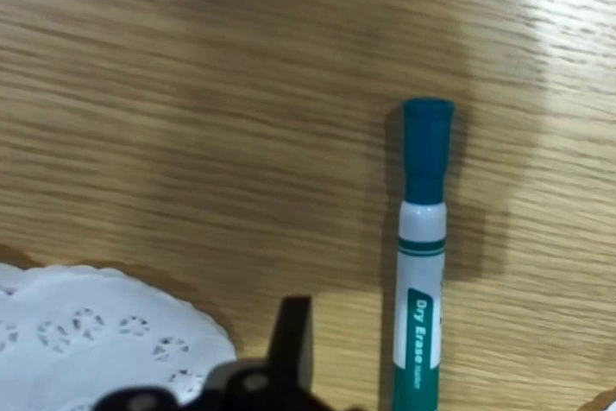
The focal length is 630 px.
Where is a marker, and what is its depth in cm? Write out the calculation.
Pixel: (428, 111)
Edge pixels: (397, 267), (442, 269)
Span in pixels = √((442 - 397)² + (269 - 267)²) = 45 px
True span ≈ 1.6 cm
Depth = focal length · true span / span in pixels = 630 · 1.6 / 45 = 22.4 cm
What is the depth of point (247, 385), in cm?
11.3
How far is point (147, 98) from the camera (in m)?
0.21
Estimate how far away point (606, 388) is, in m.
0.27
